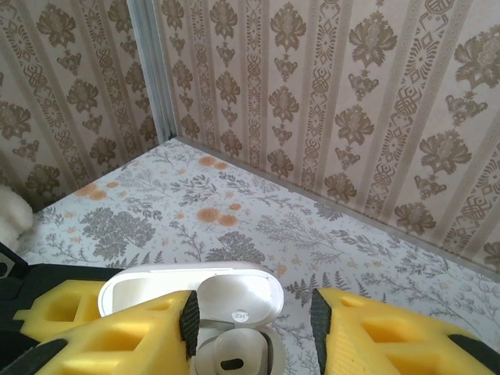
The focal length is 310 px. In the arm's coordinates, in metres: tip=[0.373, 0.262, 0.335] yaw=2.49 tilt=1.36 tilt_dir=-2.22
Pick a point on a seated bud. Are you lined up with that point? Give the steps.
Seated bud: pixel (235, 352)
Going straight down, the gripper lands at: (256, 317)
Gap right in the image ≈ -0.007 m
Gap up in the image ≈ -0.007 m
Image right, in the arm's axes = (cos(yaw), sin(yaw)) = (cos(2.49), sin(2.49)) = (-0.795, 0.606)
Image up, in the arm's axes = (-sin(yaw), cos(yaw)) = (-0.606, -0.795)
Move = gap right × image right + gap up × image up = -0.007 × (-0.795, 0.606) + (-0.007) × (-0.606, -0.795) = (0.010, 0.001) m
Target = tip + move = (0.373, 0.262) + (0.010, 0.001) = (0.383, 0.263) m
Length of the move = √(0.010² + 0.001²) = 0.010 m
Lined up (within 0.02 m)? 0.010 < 0.02, so yes
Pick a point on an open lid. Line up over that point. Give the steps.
Open lid: pixel (235, 293)
Going straight down, the gripper lands at: (256, 317)
Gap right in the image ≈ -0.006 m
Gap up in the image ≈ 0.005 m
Image right, in the arm's axes = (cos(yaw), sin(yaw)) = (cos(2.49), sin(2.49)) = (-0.795, 0.606)
Image up, in the arm's axes = (-sin(yaw), cos(yaw)) = (-0.606, -0.795)
Move = gap right × image right + gap up × image up = -0.006 × (-0.795, 0.606) + 0.005 × (-0.606, -0.795) = (0.002, -0.008) m
Target = tip + move = (0.373, 0.262) + (0.002, -0.008) = (0.375, 0.254) m
Length of the move = √(0.002² + (-0.008)²) = 0.008 m
Lined up before the move (within 0.02 m)? 0.008 < 0.02, so yes
